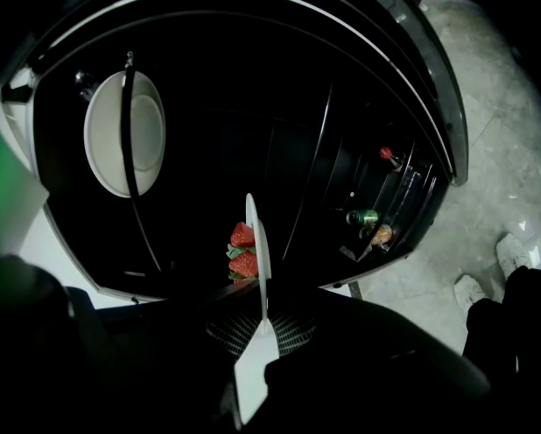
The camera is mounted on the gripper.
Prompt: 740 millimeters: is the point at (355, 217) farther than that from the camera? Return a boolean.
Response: False

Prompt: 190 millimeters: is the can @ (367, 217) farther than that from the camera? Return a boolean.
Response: True

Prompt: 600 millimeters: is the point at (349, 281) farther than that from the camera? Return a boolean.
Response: False

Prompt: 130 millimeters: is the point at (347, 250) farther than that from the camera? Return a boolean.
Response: True

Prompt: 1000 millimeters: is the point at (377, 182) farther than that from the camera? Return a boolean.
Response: False

